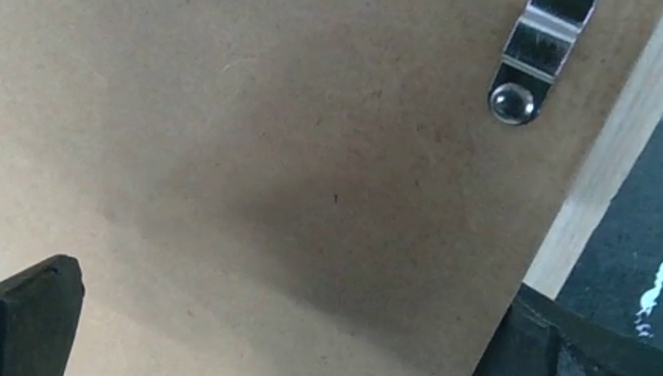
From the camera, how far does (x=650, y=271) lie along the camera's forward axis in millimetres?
194

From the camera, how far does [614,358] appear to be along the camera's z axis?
0.088 m

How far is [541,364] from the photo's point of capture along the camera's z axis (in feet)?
0.324

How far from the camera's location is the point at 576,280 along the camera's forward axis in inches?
8.00

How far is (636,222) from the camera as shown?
0.186 meters
